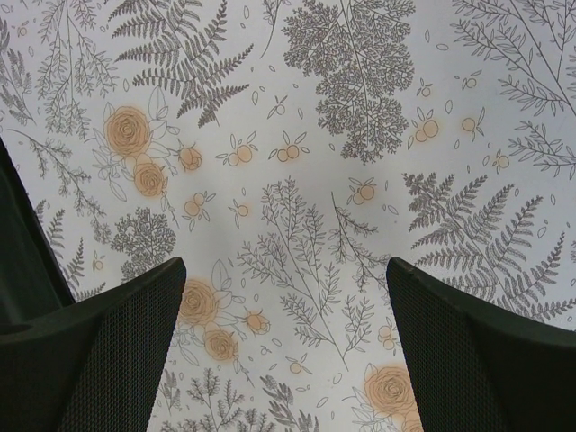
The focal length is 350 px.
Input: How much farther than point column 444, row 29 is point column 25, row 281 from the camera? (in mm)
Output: 92 millimetres
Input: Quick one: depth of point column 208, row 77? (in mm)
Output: 262 millimetres
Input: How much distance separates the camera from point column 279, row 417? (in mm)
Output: 291 millimetres
